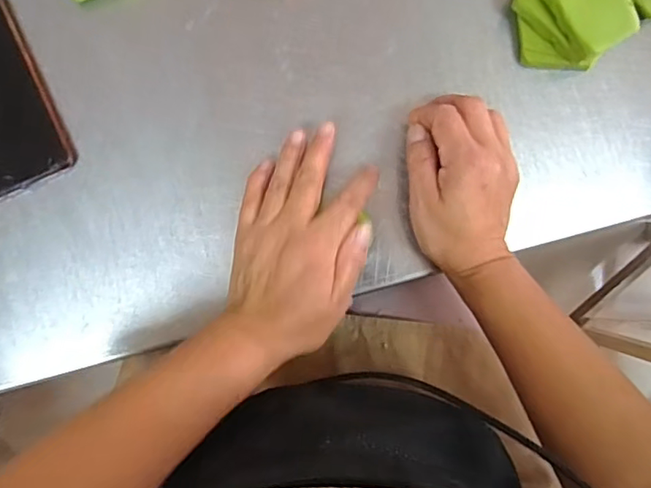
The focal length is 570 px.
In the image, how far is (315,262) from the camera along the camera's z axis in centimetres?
39.2

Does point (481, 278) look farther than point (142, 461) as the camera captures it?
Yes

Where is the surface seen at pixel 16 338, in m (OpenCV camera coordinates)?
(-0.237, 0.072, 0.455)

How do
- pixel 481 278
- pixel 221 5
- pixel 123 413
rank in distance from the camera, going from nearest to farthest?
pixel 123 413 → pixel 481 278 → pixel 221 5

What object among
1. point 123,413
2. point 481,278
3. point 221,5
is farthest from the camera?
point 221,5

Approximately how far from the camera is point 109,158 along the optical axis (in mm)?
448

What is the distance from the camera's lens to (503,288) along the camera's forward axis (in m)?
0.38

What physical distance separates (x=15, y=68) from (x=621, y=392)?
0.48 m

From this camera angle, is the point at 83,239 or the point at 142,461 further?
the point at 83,239

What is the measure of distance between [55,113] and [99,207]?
0.262ft

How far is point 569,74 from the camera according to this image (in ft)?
1.44

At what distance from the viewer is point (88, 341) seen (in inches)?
17.75

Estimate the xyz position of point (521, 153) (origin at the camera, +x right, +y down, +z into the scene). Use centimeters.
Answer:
(15.7, -7.2, 44.5)

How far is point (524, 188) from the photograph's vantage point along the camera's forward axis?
44.3 centimetres

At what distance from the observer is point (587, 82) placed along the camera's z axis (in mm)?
441

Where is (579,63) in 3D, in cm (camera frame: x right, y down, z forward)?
(19.6, -13.9, 42.5)

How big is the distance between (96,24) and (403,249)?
0.30 metres

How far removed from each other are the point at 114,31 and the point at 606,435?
0.45 metres

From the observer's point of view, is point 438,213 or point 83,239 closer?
point 438,213

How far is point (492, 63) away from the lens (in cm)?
44.6

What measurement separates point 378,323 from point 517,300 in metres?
0.15

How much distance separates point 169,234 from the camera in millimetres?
448

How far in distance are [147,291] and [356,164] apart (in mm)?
190
